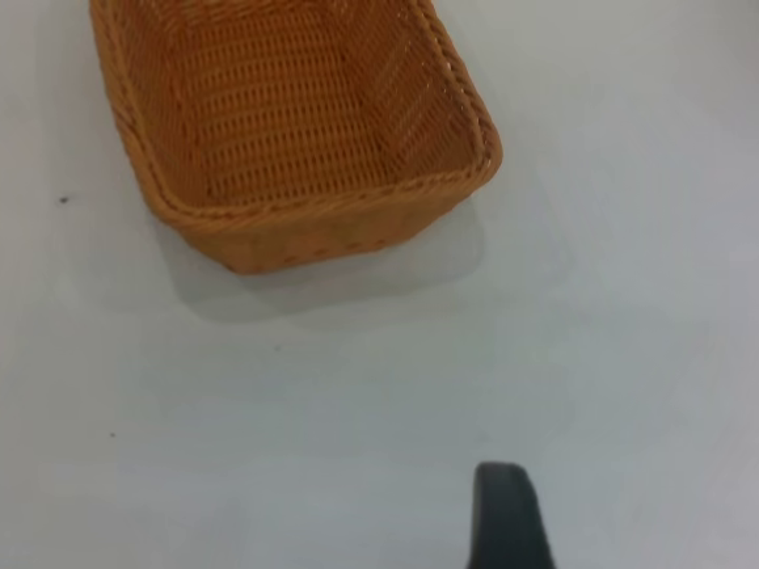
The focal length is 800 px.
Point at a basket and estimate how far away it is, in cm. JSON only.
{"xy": [296, 131], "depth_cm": 55.4}
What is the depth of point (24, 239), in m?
0.502
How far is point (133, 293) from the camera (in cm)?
48.9
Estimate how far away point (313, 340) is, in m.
0.480
